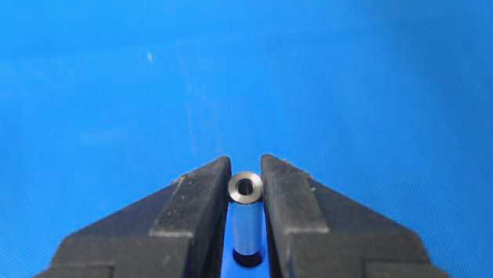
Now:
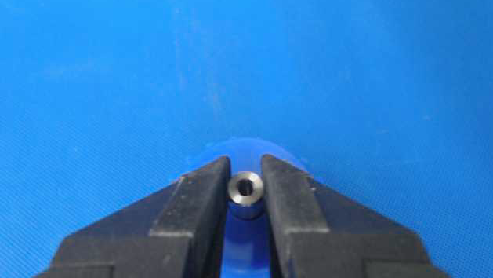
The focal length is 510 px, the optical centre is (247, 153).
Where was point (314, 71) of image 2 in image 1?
[307, 138]
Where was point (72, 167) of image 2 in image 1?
hidden
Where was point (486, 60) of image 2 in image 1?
[456, 128]
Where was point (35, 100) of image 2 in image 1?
[69, 163]
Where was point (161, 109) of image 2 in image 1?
[176, 171]
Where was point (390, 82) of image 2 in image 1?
[373, 148]
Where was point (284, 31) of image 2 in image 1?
[281, 103]
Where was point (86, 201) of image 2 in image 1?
hidden
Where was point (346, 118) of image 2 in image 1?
[335, 180]
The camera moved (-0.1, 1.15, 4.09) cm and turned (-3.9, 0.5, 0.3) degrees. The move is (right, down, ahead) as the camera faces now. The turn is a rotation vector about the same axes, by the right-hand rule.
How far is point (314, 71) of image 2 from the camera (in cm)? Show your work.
In image 1: (307, 138)
Lens distortion: small
Corrected for the turn = (307, 138) rotated by (3.9, -0.5, -0.3) degrees = (303, 103)
Shift in y = 103 − 71 = 32 px
Pixels from centre = 103 − 153 = -50 px
Depth = (focal length × move down − pixels from centre × move ahead) ÷ shift = (510 × 1.15 − (-50) × 4.09) ÷ 32 = (586.5 − (-204.5)) ÷ 32 = 791 ÷ 32 = 24.7 cm
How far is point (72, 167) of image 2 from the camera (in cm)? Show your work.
In image 1: hidden, so can't triangulate
Estimated depth ≈ 22.2 cm
